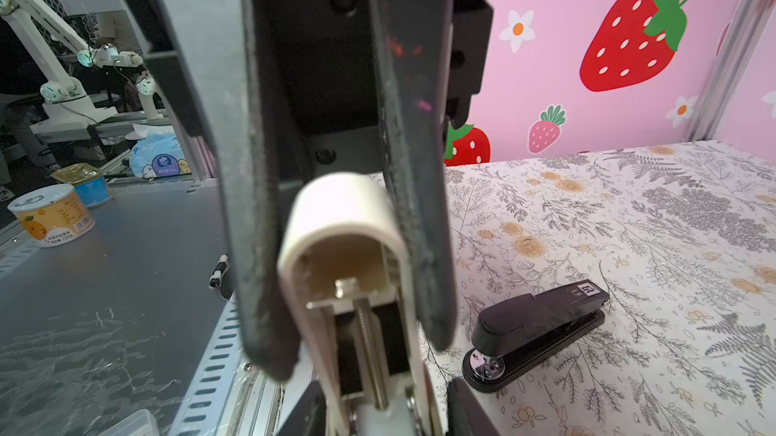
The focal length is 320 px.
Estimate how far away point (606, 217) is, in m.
0.452
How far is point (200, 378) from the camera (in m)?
0.295
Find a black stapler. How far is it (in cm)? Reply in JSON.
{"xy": [527, 325], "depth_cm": 25.5}
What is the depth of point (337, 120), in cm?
11.3
